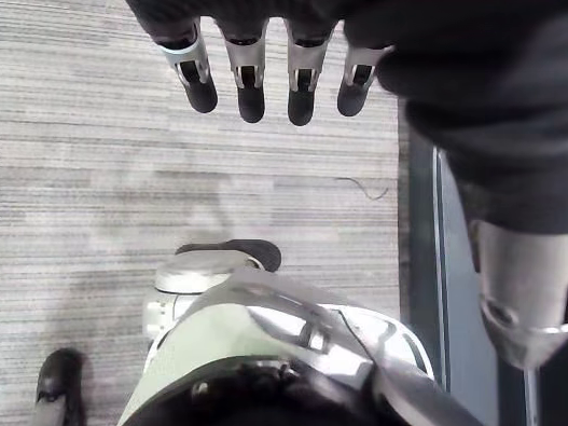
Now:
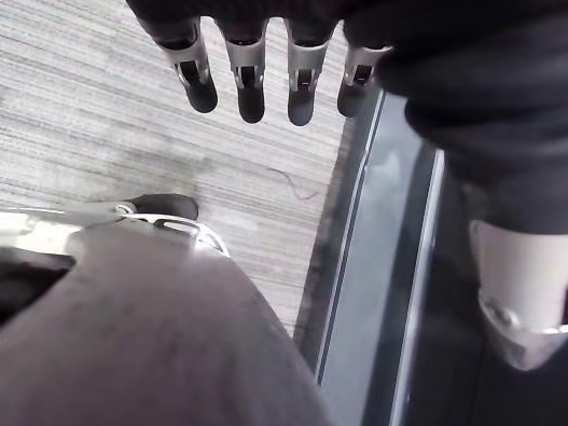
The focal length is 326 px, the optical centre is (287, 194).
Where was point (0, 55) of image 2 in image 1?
[78, 141]
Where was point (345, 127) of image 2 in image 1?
[399, 117]
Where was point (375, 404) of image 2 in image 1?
[511, 387]
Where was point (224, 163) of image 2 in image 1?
[293, 184]
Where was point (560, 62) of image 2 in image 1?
on the gripper
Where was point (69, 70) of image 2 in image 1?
[138, 137]
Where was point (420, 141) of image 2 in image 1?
hidden
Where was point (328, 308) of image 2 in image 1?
[438, 301]
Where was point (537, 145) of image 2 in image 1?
on the gripper
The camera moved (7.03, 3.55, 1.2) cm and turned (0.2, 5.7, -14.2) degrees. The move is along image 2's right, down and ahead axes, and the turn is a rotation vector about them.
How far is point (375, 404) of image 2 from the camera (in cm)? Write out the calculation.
In image 1: (511, 387)
Lens distortion: small
Corrected for the turn = (511, 387) rotated by (-0.2, -5.7, 14.2) degrees = (417, 421)
Parallax in x = 417 − 375 = 42 px
Pixels from centre = 417 − 287 = 130 px
Depth = (focal length × move right − pixels from centre × move ahead) / parallax = (326 × 7.03 − 130 × 1.2) / 42 = (2291.78 − 156) / 42 = 2135.78 / 42 = 50.9 cm
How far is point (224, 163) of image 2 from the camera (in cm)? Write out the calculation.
In image 1: (293, 184)
Lens distortion: small
Corrected for the turn = (293, 184) rotated by (-0.2, -5.7, 14.2) degrees = (263, 183)
Parallax in x = 263 − 224 = 39 px
Pixels from centre = 263 − 287 = -24 px
Depth = (focal length × move right − pixels from centre × move ahead) / parallax = (326 × 7.03 − (-24) × 1.2) / 39 = (2291.78 − (-28.8)) / 39 = 2320.58 / 39 = 59.5 cm
